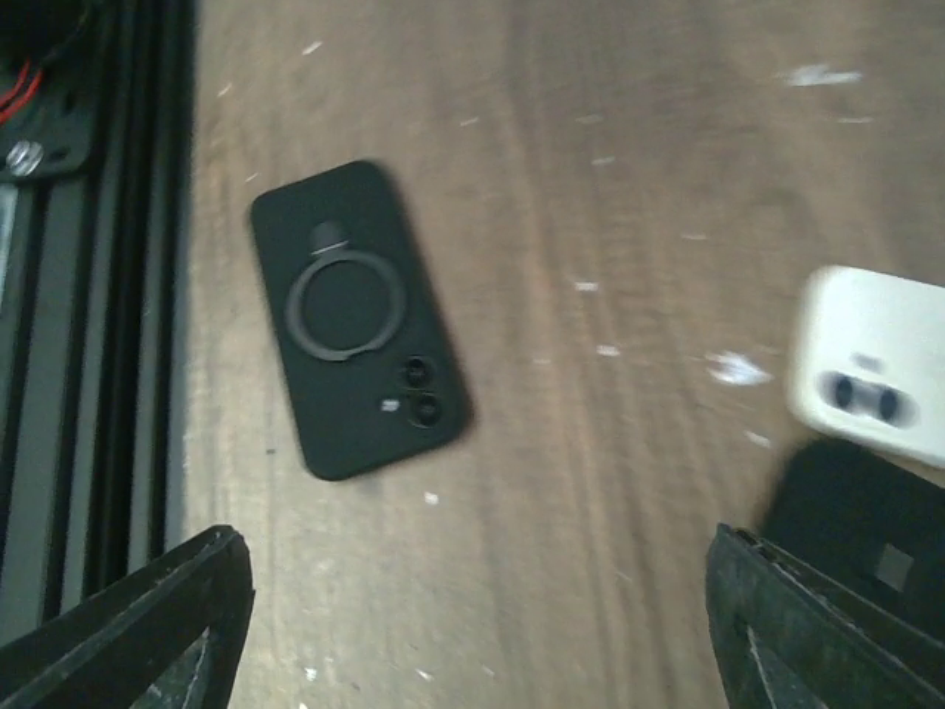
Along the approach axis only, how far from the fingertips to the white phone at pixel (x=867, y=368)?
5.6in
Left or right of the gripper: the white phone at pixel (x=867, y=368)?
Right
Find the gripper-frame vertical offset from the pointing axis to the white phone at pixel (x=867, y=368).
Down: 1.3in
